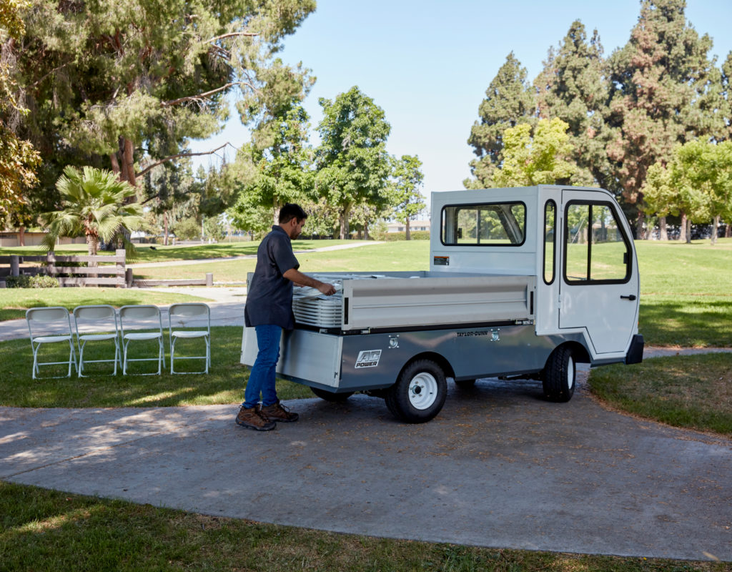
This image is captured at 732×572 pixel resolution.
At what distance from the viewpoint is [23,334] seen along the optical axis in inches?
505

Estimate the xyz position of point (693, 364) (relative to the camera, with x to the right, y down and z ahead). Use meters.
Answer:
(4.48, 1.07, 9.80)

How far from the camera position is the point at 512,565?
3795mm

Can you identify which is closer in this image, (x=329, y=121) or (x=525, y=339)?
(x=525, y=339)

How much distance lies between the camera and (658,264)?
36438mm

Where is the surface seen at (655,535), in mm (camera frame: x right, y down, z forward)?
(1730, 1487, 4266)

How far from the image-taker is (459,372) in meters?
6.87

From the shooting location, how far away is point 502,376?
7336 mm

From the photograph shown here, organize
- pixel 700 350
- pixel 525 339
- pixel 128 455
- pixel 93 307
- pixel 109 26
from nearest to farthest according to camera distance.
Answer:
pixel 128 455 < pixel 525 339 < pixel 93 307 < pixel 700 350 < pixel 109 26

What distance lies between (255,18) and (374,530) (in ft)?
111

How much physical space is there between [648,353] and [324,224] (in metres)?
64.5

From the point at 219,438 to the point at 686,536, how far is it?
3815 millimetres

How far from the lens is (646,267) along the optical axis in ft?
116

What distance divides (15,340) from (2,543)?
9007 millimetres

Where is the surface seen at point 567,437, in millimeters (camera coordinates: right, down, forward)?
(1824, 1377, 6477)

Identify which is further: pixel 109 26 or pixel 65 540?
pixel 109 26

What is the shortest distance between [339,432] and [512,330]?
2.05 m

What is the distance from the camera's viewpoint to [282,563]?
381 cm

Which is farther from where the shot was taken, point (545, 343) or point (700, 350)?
point (700, 350)

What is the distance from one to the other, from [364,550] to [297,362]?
2848 mm

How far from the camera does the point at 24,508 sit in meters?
4.49

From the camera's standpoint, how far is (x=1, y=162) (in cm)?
1805

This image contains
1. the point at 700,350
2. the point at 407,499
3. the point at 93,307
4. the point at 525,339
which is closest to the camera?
the point at 407,499
